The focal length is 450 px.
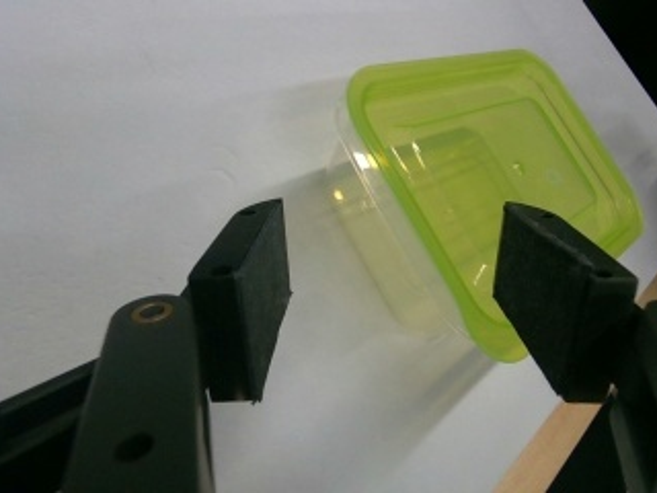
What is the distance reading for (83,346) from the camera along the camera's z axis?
0.132 meters

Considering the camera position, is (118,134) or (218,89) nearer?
(118,134)

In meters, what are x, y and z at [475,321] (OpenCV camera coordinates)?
(0.046, 0.023, 0.135)

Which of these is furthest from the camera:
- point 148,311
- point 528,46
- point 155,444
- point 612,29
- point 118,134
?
point 612,29

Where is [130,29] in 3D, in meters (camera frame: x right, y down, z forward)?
(-0.078, -0.086, 0.182)

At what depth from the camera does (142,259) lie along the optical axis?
0.488ft

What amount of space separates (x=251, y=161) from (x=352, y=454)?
0.117 m

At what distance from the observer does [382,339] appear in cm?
17.6

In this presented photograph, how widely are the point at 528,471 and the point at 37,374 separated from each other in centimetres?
19.7

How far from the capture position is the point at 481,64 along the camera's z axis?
0.196 meters

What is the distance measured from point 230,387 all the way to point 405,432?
0.107 meters

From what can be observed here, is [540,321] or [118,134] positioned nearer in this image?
[540,321]

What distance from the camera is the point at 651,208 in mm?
337

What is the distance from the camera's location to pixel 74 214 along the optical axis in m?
0.145

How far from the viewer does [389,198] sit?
0.141m

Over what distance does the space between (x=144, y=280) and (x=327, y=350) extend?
2.61 inches

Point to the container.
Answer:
(473, 194)

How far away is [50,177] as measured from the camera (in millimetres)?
146
